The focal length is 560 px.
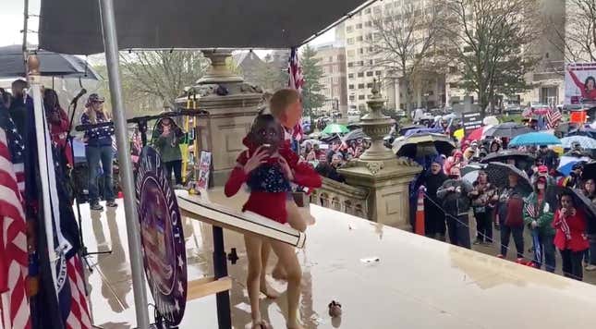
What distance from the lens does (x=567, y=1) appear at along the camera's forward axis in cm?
4781

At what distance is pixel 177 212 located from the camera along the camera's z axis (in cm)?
258

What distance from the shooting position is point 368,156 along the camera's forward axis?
1023 cm

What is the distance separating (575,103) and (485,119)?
229 inches

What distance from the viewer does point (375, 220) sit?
9961 millimetres

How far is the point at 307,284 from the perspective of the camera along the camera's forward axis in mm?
5371

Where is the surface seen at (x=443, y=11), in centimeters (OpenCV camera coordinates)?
(1217, -1275, 4659)

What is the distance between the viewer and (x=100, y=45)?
20.6ft

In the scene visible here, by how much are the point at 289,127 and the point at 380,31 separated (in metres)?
54.2

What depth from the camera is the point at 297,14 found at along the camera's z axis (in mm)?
6750

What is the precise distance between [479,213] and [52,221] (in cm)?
882

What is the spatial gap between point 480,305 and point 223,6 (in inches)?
162

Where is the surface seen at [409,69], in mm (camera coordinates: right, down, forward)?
(10689, -9055, 53438)

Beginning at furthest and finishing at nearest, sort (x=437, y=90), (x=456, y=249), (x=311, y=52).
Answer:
(x=437, y=90) → (x=311, y=52) → (x=456, y=249)

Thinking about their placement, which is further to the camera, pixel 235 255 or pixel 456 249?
pixel 456 249

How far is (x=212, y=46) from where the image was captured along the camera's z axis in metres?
7.99

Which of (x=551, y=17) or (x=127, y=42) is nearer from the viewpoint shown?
(x=127, y=42)

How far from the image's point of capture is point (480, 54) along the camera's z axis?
43.4 meters

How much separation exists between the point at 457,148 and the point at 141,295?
692 inches

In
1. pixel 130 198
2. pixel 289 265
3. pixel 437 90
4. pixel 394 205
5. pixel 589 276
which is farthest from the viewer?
pixel 437 90

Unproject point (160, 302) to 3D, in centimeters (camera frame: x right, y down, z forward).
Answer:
(-73, 74, 298)

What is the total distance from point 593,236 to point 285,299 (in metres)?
5.19

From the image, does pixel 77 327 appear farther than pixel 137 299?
Yes
